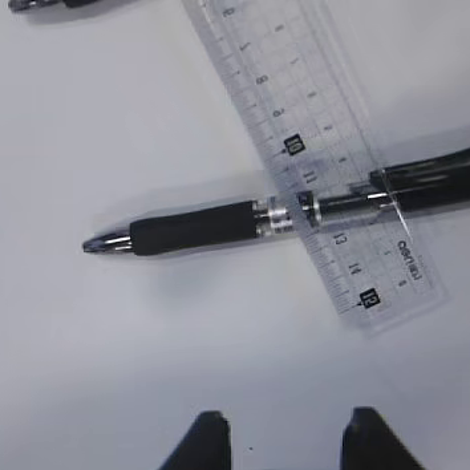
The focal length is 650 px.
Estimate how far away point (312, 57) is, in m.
0.193
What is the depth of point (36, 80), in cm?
19.9
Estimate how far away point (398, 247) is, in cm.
20.0
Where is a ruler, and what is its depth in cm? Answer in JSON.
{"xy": [278, 60], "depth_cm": 19.3}
